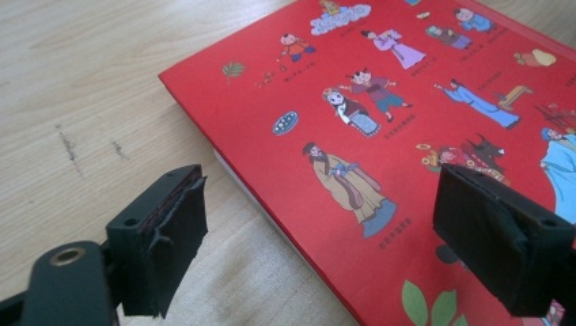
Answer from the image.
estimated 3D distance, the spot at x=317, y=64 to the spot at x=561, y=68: 4.7 inches
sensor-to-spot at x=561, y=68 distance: 5.7 inches
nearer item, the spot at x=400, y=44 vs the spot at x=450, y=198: the spot at x=450, y=198
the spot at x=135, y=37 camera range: 8.1 inches
